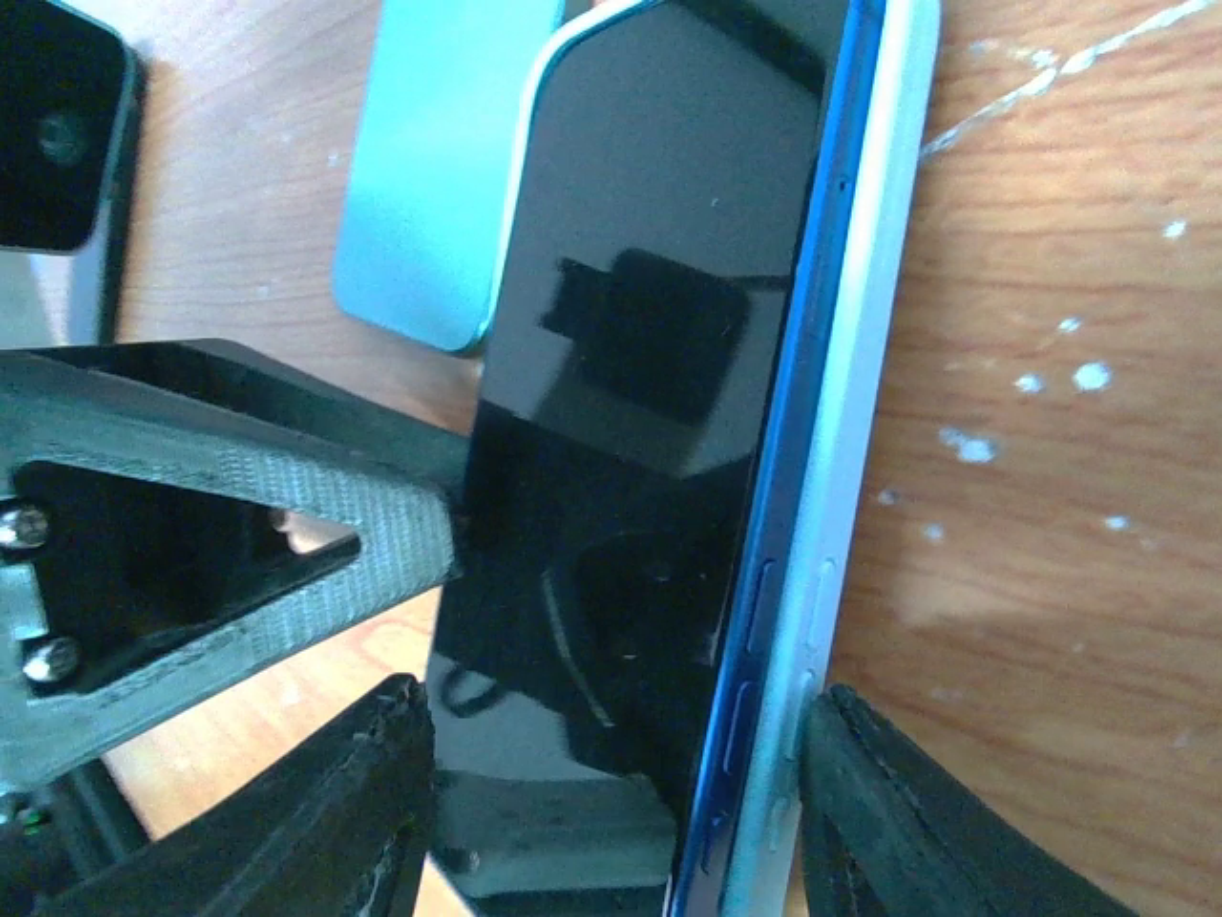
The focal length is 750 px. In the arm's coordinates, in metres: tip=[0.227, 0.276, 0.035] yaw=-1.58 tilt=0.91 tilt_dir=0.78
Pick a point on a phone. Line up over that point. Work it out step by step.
Phone: pixel (718, 170)
Spot straight below the gripper: (657, 700)
Gap right in the image ≈ 0.012 m
Gap up in the image ≈ 0.070 m
Image right, in the arm's axes = (cos(yaw), sin(yaw)) = (cos(-1.58), sin(-1.58)) = (-0.009, -1.000)
Image up, in the arm's axes = (-sin(yaw), cos(yaw)) = (1.000, -0.009)
Move = gap right * image right + gap up * image up = 0.012 * (-0.009, -1.000) + 0.070 * (1.000, -0.009) = (0.070, -0.013) m
New position = tip + move = (0.227, 0.276) + (0.070, -0.013) = (0.297, 0.263) m
Length of the move = sqrt(0.070^2 + (-0.013)^2) = 0.071 m
Lined up before the move (within 0.02 m)? 0.071 >= 0.02, so no
